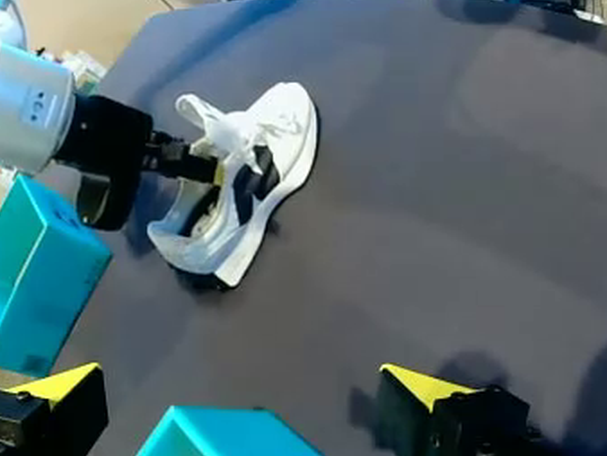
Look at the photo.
Say the depth of the white shoe near [246, 173]. Answer in cm. A rough figure will do. Tell me briefly. -> That's 43 centimeters.
Which is the more faraway one, the surface at [333, 207] or the surface at [349, 395]? Tell me briefly. -> The surface at [333, 207] is farther.
The surface at [15, 225] is how far from the camera, in cm? A rough figure will do. Tell me briefly. -> The camera is 73 centimeters from the surface at [15, 225].
Check whether the distance from the camera to the surface at [239, 248] exceeds 20 centimeters. (yes/no) -> Yes
Distance between the surface at [15, 225] and the white shoe near [246, 173] please
Answer in cm. A rough figure will do. Tell me briefly. -> Straight line: 70 centimeters.
how far away is the surface at [316, 135] from the camera in this shot
Answer in cm. A rough figure will do. Tell me briefly. -> The camera is 50 centimeters from the surface at [316, 135].
How far apart, point to point, are the surface at [290, 115] and the surface at [239, 248], in cm? A rough figure will do. Tell me briefly. -> Straight line: 17 centimeters.
How far from the camera would you say the surface at [160, 358] is, in cm? A rough figure will do. Tell me briefly. -> Roughly 47 centimeters.
